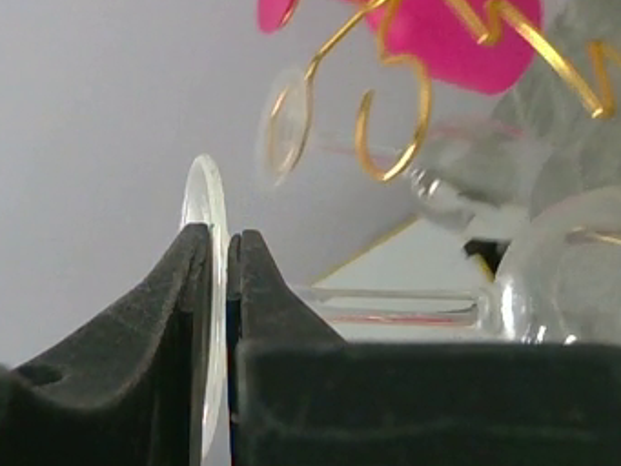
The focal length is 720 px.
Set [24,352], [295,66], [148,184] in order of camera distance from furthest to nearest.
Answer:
[24,352] → [148,184] → [295,66]

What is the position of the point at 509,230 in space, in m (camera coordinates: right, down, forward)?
(0.120, -0.003, 0.451)

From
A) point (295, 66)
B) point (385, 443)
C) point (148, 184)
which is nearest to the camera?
point (385, 443)

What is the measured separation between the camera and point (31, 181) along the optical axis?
0.682m

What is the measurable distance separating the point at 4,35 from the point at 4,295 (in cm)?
33.4

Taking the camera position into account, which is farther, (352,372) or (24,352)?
(24,352)

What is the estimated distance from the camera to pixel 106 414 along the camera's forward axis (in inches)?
1.75

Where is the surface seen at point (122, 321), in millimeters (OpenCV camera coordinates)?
(-24, 11, 92)

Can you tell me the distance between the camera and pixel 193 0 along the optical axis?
581 millimetres

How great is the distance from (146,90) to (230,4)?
0.112 m

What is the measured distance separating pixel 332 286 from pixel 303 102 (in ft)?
1.359

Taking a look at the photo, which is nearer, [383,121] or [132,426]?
[132,426]

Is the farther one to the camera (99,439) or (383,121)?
(383,121)

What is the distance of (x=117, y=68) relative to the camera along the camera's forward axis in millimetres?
611

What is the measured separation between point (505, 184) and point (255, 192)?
0.366 m

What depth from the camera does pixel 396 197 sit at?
0.790m

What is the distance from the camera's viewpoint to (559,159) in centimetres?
62.9

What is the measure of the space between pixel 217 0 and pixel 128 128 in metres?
0.154

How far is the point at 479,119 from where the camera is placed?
0.730 metres

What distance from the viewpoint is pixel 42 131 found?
0.643 meters

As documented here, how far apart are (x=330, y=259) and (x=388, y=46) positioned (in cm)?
40.9

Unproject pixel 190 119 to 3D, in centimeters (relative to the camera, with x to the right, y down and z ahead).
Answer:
(-11.4, -10.8, 66.6)

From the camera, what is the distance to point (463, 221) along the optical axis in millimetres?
436
